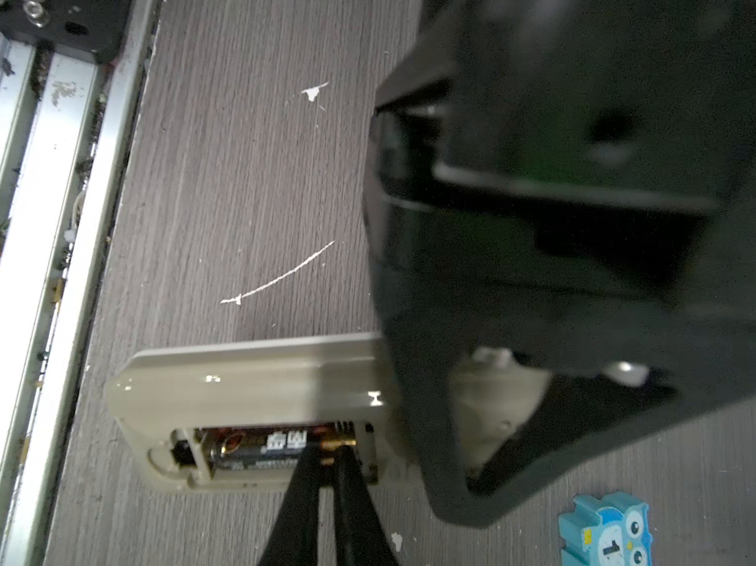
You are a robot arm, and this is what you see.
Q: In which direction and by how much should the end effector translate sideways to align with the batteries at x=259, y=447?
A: left: 19 mm
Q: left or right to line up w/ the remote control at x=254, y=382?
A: left
